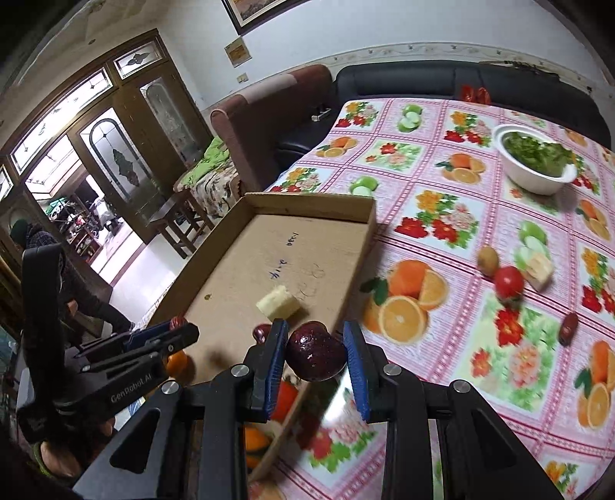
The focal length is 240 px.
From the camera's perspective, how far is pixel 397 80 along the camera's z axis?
102.4 centimetres

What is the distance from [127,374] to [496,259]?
0.292 metres

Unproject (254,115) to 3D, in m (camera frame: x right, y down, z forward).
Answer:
(-0.337, -0.844, 1.114)

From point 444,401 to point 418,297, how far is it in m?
0.149

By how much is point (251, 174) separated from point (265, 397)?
142.5 centimetres

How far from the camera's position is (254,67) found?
1662mm

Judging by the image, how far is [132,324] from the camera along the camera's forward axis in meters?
1.570

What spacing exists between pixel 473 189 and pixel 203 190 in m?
2.037

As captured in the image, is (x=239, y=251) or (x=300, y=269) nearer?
(x=300, y=269)

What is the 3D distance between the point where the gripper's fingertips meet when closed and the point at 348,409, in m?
0.087

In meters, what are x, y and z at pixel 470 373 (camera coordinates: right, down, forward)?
(0.124, 0.086, 0.143)

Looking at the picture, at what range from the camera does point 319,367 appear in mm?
104

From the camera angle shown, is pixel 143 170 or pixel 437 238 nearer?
pixel 437 238

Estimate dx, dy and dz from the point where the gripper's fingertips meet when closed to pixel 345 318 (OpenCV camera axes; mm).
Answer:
(28, 13, 85)

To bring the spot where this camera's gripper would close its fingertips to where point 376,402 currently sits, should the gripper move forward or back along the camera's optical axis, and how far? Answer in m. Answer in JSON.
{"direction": "back", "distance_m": 0.062}

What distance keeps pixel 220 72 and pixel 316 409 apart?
3.061 m

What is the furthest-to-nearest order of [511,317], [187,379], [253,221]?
[253,221] → [187,379] → [511,317]

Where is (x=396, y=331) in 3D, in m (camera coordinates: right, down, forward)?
(0.071, 0.058, 0.190)

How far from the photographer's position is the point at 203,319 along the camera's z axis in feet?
0.841

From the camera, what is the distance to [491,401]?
121 mm

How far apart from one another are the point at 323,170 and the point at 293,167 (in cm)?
8.0

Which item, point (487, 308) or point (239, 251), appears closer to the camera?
point (487, 308)

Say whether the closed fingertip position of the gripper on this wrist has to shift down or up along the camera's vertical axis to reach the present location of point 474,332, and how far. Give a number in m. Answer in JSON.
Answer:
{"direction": "down", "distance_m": 0.021}

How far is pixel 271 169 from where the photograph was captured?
54.12 inches

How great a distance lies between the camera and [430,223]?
25.2 cm

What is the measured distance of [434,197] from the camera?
27.3cm

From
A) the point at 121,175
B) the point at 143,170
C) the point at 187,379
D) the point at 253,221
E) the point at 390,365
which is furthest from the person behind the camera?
the point at 143,170
